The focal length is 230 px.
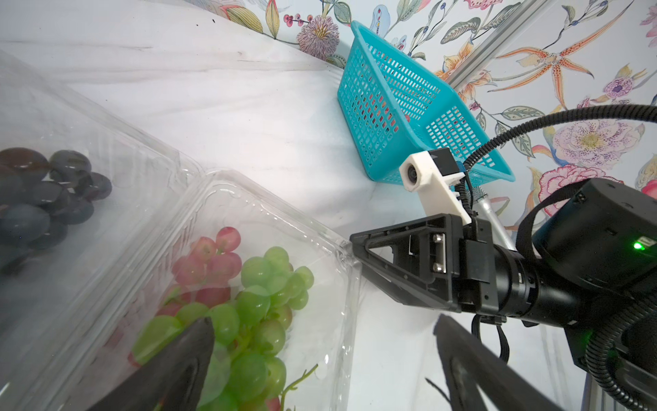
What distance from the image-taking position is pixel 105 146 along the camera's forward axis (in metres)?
0.183

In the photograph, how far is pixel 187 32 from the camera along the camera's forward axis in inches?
11.82

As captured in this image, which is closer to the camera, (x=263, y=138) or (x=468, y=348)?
(x=468, y=348)

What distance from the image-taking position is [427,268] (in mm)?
165

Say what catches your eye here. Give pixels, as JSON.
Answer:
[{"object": "clear container", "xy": [340, 306]}]

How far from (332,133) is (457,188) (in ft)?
0.700

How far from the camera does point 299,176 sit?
0.283m

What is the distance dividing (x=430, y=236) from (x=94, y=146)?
0.873 feet

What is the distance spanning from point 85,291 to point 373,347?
22.7 cm

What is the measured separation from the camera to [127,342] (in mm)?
138

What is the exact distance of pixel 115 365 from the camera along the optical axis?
13.2cm

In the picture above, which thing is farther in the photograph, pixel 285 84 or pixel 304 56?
pixel 304 56

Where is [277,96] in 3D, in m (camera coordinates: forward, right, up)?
(0.338, -0.071, 0.143)

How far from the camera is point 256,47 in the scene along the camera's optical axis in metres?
0.369

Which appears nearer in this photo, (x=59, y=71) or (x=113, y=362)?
(x=113, y=362)

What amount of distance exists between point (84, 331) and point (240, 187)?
0.458ft

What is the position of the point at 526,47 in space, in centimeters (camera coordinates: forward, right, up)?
(58.3, 51.2, 36.5)

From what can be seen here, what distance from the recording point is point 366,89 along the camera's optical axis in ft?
1.131
